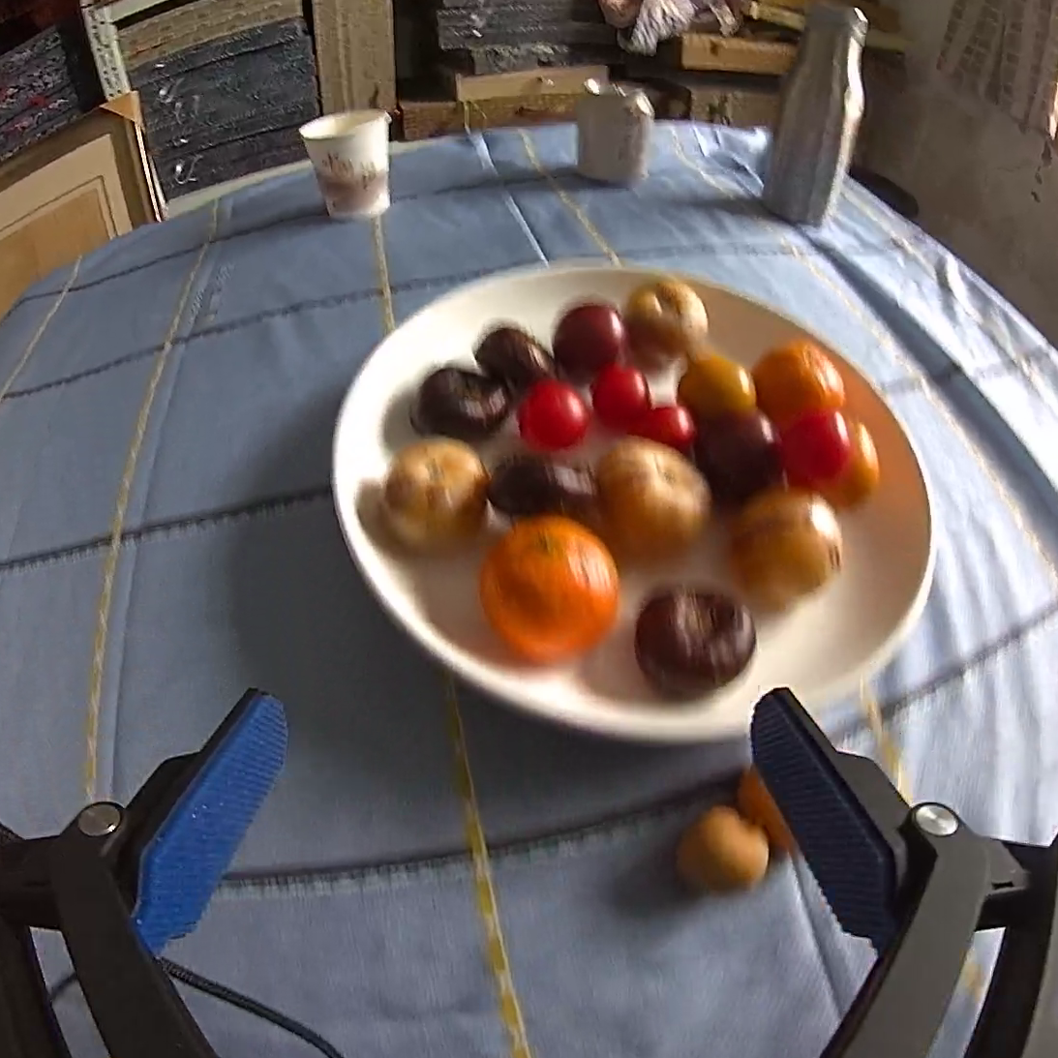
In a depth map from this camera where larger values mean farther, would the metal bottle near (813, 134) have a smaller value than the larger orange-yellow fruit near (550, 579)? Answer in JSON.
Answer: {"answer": "no"}
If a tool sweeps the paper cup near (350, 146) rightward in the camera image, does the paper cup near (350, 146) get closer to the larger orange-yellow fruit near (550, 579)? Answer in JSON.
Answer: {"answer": "yes"}
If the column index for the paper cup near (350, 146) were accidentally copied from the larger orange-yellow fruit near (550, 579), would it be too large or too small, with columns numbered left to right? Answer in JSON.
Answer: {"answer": "too large"}
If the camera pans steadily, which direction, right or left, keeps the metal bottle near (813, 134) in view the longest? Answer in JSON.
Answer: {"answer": "right"}
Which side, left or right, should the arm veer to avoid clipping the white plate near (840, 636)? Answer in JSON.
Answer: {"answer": "left"}
